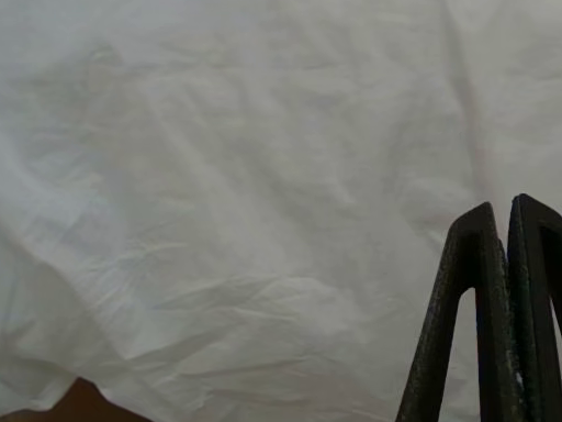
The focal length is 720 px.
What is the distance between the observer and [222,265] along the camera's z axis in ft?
1.882

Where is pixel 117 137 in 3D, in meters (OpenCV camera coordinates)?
(-0.120, -0.055, 0.595)

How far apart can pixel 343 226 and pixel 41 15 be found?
0.954 ft

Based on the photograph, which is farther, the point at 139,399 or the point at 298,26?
the point at 139,399

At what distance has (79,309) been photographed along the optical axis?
611mm

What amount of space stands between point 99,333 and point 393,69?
0.313 m

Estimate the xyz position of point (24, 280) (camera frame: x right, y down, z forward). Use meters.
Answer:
(-0.197, 0.057, 0.624)

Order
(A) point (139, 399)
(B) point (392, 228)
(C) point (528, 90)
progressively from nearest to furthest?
(C) point (528, 90)
(B) point (392, 228)
(A) point (139, 399)

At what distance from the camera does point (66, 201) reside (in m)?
0.609

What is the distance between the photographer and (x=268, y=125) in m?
0.556

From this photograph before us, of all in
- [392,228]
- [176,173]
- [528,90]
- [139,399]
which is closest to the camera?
[528,90]

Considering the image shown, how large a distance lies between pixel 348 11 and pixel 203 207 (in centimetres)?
18.3

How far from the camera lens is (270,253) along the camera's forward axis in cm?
56.2

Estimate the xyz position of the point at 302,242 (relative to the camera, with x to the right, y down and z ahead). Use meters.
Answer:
(0.018, 0.024, 0.554)

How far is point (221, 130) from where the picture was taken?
0.568 m

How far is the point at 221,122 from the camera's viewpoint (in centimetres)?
56.8

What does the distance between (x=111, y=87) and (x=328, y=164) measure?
17.8cm

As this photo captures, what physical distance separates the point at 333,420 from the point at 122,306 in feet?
0.644

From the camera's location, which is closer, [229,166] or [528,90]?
[528,90]

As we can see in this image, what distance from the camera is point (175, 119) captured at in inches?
22.77

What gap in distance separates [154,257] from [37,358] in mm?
160

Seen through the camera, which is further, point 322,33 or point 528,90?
point 322,33

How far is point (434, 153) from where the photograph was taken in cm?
51.7
